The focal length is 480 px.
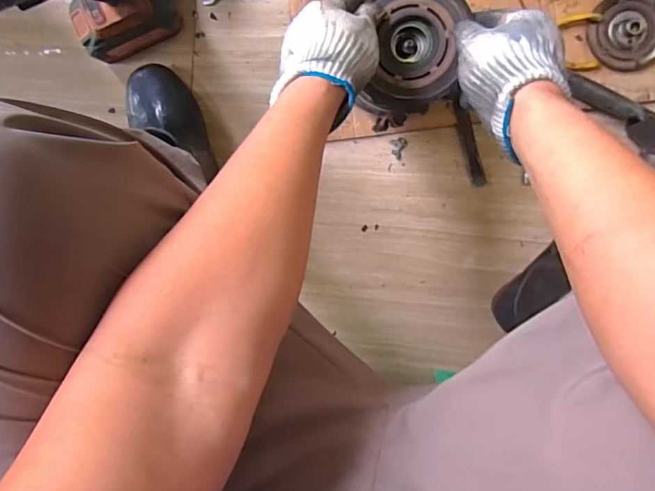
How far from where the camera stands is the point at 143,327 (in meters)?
0.232

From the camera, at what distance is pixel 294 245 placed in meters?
0.292

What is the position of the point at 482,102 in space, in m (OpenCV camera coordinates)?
(0.115, -0.110, 0.367)

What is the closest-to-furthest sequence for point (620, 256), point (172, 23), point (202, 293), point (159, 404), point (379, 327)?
point (159, 404) < point (202, 293) < point (620, 256) < point (172, 23) < point (379, 327)

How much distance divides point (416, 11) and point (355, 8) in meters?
0.063

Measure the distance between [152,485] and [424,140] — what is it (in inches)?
22.63

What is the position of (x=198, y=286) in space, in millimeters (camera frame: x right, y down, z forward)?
(-69, 21, 245)

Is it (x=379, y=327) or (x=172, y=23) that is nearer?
(x=172, y=23)

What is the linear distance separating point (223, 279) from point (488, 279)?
0.548 m

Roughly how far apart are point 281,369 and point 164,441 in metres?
0.139

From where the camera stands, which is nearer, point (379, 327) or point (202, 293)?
point (202, 293)

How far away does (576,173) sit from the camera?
0.307m

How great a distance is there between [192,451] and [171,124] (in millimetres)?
504

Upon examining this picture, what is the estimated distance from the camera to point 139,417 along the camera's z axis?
20.9cm

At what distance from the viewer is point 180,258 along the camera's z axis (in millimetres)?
248

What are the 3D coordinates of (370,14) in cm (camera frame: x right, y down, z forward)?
(3.6, -20.7, 41.3)

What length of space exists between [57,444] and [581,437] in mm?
308

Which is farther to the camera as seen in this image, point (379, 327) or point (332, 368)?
point (379, 327)

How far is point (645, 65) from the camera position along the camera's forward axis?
652mm

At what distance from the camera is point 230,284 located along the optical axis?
25.4cm

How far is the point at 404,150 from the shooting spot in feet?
2.219

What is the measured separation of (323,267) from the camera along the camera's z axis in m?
0.707

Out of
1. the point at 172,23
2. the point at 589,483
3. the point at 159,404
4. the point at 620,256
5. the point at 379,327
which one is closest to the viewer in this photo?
the point at 159,404
